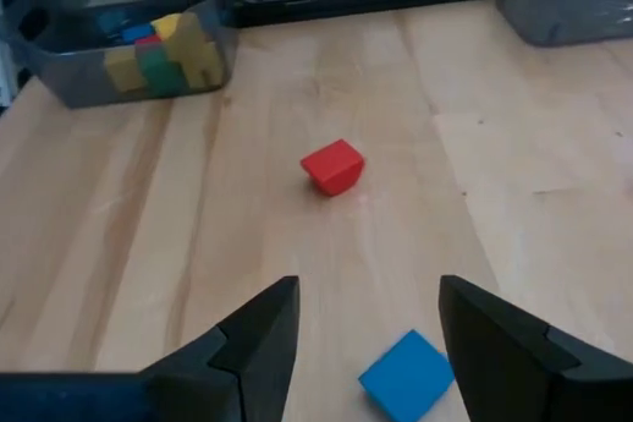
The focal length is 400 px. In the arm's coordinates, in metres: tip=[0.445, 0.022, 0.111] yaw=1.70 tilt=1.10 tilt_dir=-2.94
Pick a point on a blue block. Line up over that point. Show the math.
Blue block: at (407, 379)
Where the gripper would land: (382, 402)
Error right in the picture ≈ 0.012 m
Error up in the picture ≈ 0.009 m
Picture right, in the arm's axes = (cos(yaw), sin(yaw)) = (cos(1.70), sin(1.70)) = (-0.129, 0.992)
Picture up, in the arm's axes = (-sin(yaw), cos(yaw)) = (-0.992, -0.129)
Move = error right × picture right + error up × picture up = 0.012 × (-0.129, 0.992) + 0.009 × (-0.992, -0.129) = (-0.010, 0.011) m
Target = tip + move = (0.445, 0.022) + (-0.010, 0.011) = (0.435, 0.033) m
Length of the move = √((-0.010)² + 0.011²) = 0.015 m
Lined up already (within 0.02 m)? 0.015 < 0.02, so yes
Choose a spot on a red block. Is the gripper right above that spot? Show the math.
Red block: at (334, 164)
Where the gripper would land: (382, 402)
Error right in the picture ≈ -0.020 m
Error up in the picture ≈ 0.159 m
Picture right, in the arm's axes = (cos(yaw), sin(yaw)) = (cos(1.70), sin(1.70)) = (-0.129, 0.992)
Picture up, in the arm's axes = (-sin(yaw), cos(yaw)) = (-0.992, -0.129)
Move = error right × picture right + error up × picture up = -0.020 × (-0.129, 0.992) + 0.159 × (-0.992, -0.129) = (-0.155, -0.040) m
Target = tip + move = (0.445, 0.022) + (-0.155, -0.040) = (0.290, -0.018) m
Length of the move = √((-0.155)² + (-0.040)²) = 0.160 m
Lined up (within 0.02 m)? 0.160 ≥ 0.02, so no
